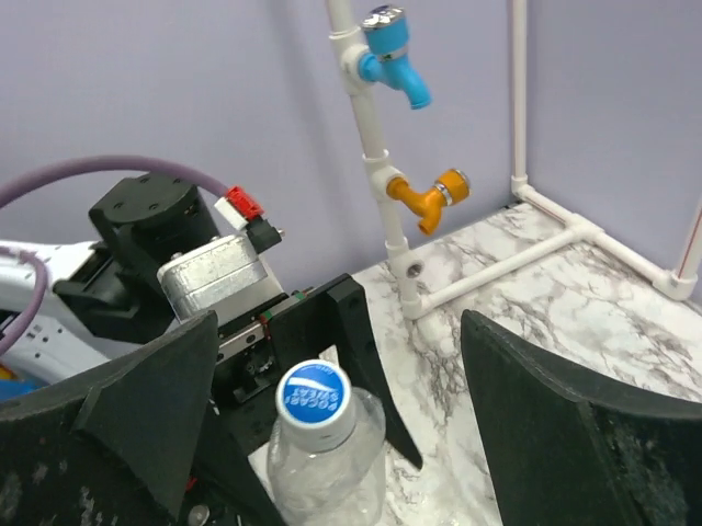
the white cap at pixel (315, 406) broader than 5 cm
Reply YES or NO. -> NO
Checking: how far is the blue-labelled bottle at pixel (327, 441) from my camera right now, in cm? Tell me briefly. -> It's 17.2 cm away.
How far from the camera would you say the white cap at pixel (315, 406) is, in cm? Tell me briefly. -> 16.8 cm, roughly.
